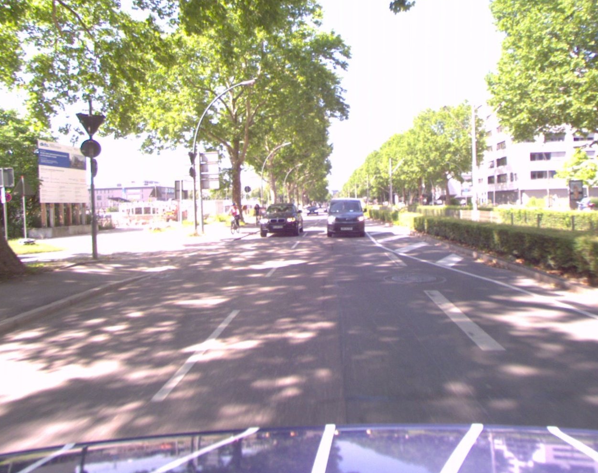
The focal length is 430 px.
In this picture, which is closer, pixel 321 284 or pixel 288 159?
pixel 321 284

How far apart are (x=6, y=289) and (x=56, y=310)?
7.43ft

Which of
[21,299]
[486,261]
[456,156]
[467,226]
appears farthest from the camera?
[456,156]

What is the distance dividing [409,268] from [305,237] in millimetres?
11433

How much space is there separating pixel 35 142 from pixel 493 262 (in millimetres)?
31610

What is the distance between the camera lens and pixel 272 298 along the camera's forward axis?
7.99m

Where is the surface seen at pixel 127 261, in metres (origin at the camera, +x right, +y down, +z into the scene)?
(-5.53, 0.77, 14.74)

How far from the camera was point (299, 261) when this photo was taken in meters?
12.8

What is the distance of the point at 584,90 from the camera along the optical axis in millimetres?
26391

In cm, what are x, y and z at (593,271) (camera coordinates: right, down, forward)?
(501, 59, 702)

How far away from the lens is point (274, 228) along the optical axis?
2154 cm

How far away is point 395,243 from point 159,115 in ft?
56.9

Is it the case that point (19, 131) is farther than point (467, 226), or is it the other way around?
point (19, 131)

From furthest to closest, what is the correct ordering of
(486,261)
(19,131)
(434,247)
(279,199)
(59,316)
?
(279,199) → (19,131) → (434,247) → (486,261) → (59,316)

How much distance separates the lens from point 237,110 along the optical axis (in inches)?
1363

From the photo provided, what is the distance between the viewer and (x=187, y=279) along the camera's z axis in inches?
421

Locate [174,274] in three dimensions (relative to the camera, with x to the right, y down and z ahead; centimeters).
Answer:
(-319, 96, 1172)

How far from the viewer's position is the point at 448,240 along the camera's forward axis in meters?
16.2

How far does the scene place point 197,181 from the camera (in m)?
25.0

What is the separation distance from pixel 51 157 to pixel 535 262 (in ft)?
105

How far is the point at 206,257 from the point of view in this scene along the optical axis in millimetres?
14706

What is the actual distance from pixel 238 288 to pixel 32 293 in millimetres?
3871

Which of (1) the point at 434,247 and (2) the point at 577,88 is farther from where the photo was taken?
(2) the point at 577,88
